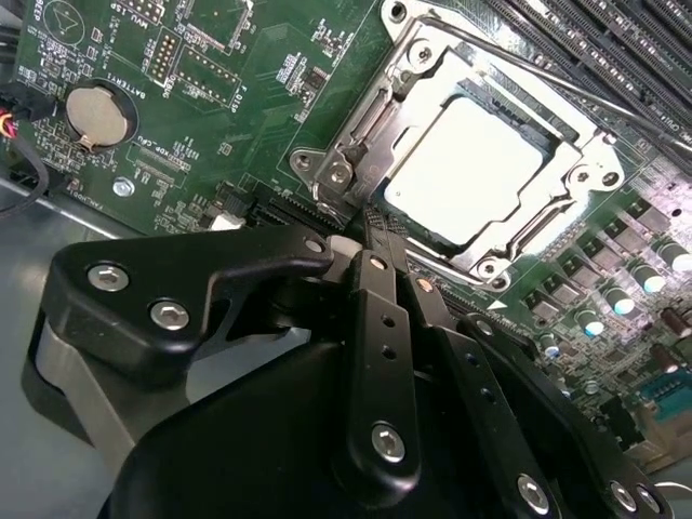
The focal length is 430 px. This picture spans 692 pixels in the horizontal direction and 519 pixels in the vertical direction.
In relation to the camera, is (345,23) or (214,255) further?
(345,23)

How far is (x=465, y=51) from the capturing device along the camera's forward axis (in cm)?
12.8

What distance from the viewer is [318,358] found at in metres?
0.082

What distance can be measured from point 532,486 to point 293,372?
4.3cm

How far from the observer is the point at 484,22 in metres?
0.125

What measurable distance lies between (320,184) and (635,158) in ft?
0.359

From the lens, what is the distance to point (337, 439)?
6.3cm

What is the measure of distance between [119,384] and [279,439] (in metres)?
0.027

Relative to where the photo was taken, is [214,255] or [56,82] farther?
[56,82]

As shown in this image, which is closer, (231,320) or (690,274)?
(231,320)

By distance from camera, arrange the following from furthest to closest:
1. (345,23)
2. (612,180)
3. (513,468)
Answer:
(612,180) > (345,23) > (513,468)

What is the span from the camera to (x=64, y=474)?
0.248m

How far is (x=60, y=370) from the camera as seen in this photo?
0.071 meters

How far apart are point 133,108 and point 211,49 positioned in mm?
35

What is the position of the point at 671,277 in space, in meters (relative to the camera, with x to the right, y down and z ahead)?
(0.133, 0.008, 0.172)

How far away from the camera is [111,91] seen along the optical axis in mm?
139

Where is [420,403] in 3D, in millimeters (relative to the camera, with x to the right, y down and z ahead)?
(15, 29, 84)

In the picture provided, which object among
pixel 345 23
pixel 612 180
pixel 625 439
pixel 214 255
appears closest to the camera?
pixel 214 255

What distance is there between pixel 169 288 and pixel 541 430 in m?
0.084

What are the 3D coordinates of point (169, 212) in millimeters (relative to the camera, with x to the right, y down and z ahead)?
(-68, -18, 166)

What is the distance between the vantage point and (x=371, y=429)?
6.4 cm

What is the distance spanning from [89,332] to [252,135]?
9.9 cm

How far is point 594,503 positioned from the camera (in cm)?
7.6
